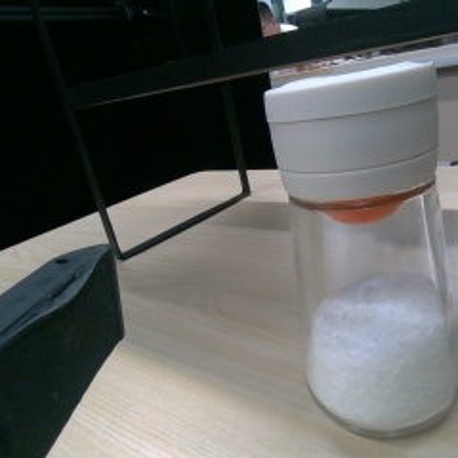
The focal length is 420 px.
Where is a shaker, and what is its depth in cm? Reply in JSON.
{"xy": [373, 249], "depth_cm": 13.6}
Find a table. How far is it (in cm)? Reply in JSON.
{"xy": [193, 315], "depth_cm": 27.7}
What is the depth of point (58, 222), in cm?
129.7
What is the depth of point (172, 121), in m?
1.597
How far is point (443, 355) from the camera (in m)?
0.156
